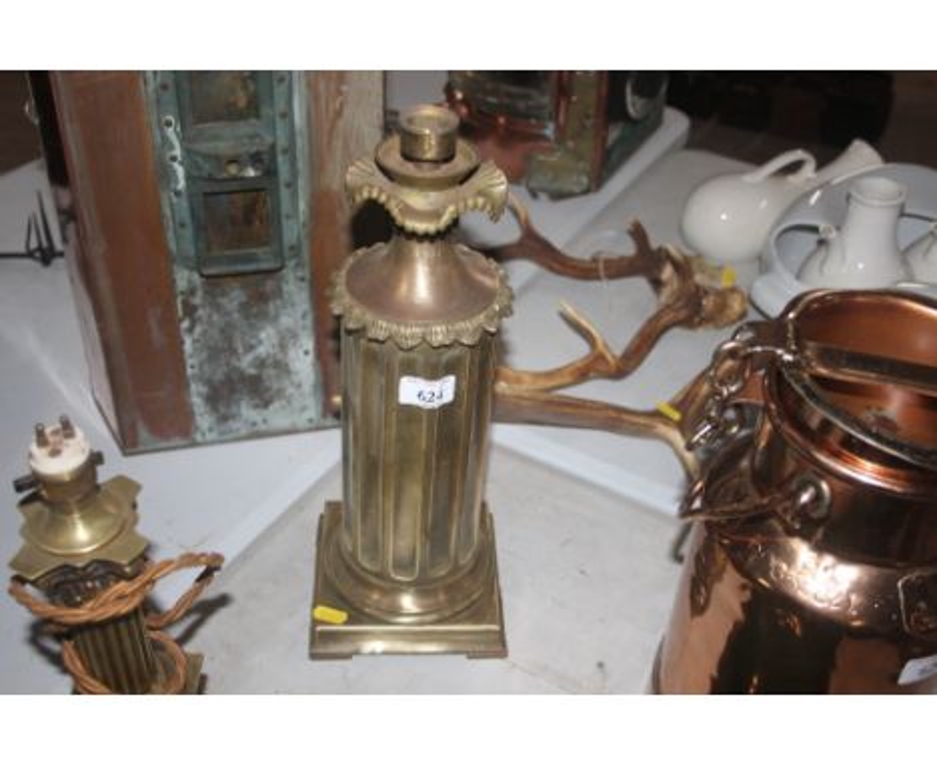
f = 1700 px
Query: The brass table lamp at (415,411) — real length? Answer in m. No need to be exact.
Result: I'd guess 0.4 m.
Query: Camera-to-brass table lamp at (415,411) range? Answer in m. No need to be exact.
Result: 1.3 m, roughly.
